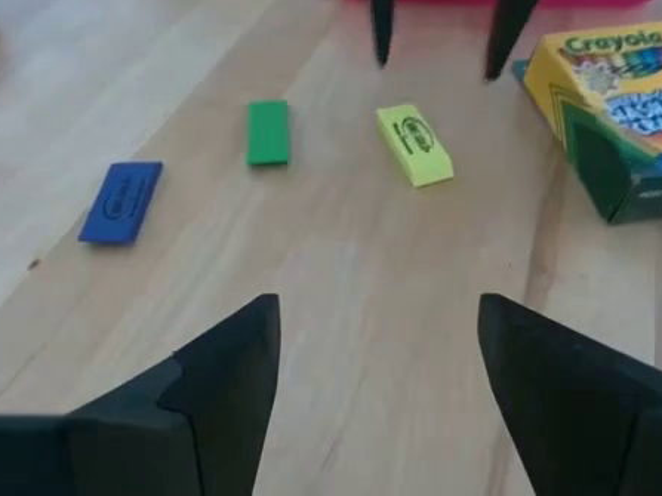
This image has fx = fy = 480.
Input: Scanning the gripper right-to-left across the camera view, does it line up with the green eraser seen at (270, 110) after or before crossing where it is now? Format: JSON
Output: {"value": "after"}
Input: If the camera image were flipped horizontally, on which side of the blue eraser seen at (119, 209) would the green eraser seen at (270, 110) appear, left or right? Format: JSON
Output: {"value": "left"}
